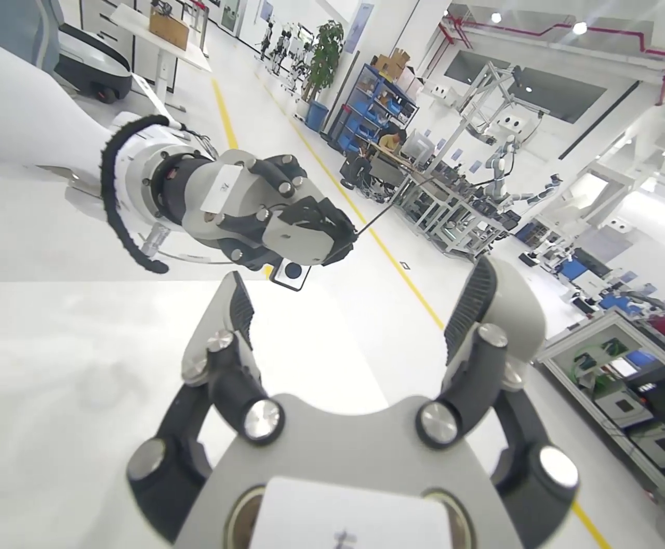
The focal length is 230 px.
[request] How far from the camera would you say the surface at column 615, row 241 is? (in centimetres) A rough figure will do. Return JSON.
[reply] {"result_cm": 487}
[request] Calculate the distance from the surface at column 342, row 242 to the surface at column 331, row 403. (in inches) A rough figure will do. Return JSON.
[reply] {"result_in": 17}
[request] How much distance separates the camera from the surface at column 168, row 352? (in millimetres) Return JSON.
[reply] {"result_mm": 366}
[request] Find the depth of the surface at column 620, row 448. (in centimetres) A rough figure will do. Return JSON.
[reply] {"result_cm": 225}
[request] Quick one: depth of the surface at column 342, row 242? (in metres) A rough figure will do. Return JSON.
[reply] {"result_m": 0.14}
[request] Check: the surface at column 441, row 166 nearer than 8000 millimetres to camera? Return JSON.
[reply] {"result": true}
